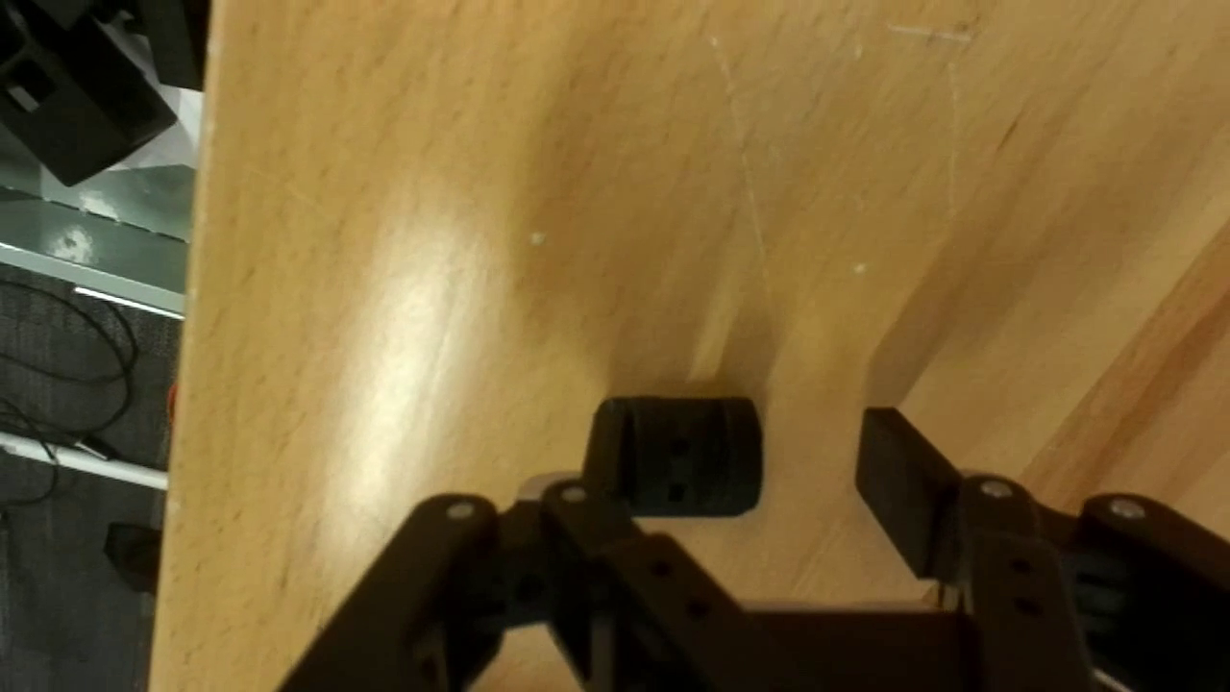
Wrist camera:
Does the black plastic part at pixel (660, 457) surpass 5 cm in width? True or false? false
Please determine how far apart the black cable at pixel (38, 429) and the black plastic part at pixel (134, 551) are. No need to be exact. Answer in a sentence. Measured point to point, the black cable at pixel (38, 429) and the black plastic part at pixel (134, 551) are 30 cm apart.
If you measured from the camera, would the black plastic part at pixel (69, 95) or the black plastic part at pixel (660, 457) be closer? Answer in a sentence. Comparing the black plastic part at pixel (69, 95) and the black plastic part at pixel (660, 457), the smaller distance from the camera belongs to the black plastic part at pixel (660, 457).
